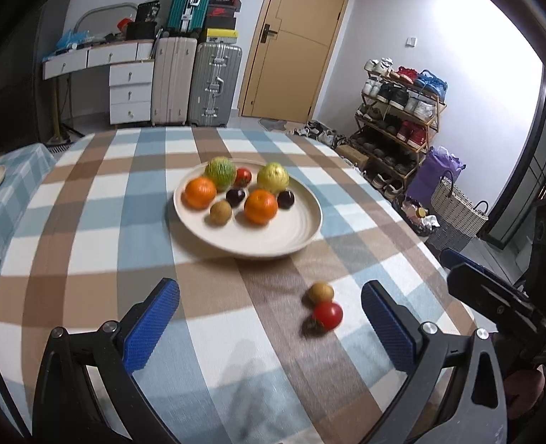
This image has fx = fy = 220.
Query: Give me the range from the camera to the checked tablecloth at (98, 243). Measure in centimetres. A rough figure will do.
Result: About 20 centimetres
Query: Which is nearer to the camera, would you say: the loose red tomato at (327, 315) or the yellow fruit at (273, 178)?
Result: The loose red tomato
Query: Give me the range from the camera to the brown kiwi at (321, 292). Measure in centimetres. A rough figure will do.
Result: About 21 centimetres
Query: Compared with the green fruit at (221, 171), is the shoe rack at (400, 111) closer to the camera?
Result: No
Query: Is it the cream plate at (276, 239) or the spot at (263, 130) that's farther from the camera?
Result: The spot at (263, 130)
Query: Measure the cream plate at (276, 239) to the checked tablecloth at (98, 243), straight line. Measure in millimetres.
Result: About 223 millimetres
